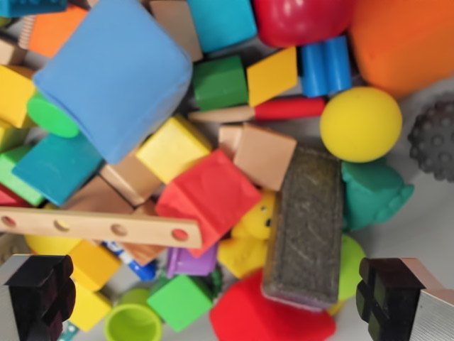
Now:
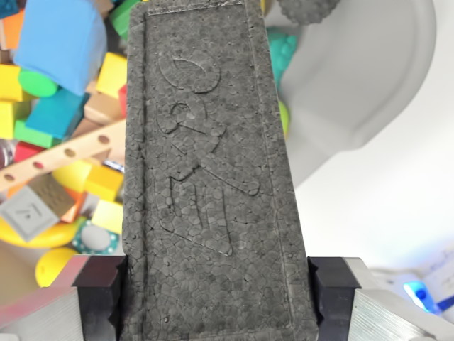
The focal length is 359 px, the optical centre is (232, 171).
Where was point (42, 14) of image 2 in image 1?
[106, 43]
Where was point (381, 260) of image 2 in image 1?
out of view
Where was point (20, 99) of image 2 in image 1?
[19, 125]
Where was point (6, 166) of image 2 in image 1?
out of view
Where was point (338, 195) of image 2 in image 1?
out of view
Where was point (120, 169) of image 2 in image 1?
[118, 253]
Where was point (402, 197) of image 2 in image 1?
out of view
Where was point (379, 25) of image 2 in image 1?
out of view
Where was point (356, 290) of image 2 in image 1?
on the gripper
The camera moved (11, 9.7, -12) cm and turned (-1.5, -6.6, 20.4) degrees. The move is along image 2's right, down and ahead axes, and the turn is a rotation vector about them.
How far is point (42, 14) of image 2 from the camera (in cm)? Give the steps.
Match in image 1: (106, 43)
Lens distortion: small
Corrected for the turn = (106, 43) rotated by (1.5, 6.6, -20.4) degrees = (113, 81)
Disparity in x = 113 − 42 = 71 px
Pixels from centre = 113 − 232 = -119 px
Depth = (focal length × move right − pixels from centre × move ahead) ÷ disparity = (359 × 11 − (-119) × (-12)) ÷ 71 = (3949 − 1428) ÷ 71 = 2521 ÷ 71 = 35.5 cm
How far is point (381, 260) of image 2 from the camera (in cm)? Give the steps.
Match in image 1: out of view, so can't triangulate
Depth by eye ≈ 53.9 cm
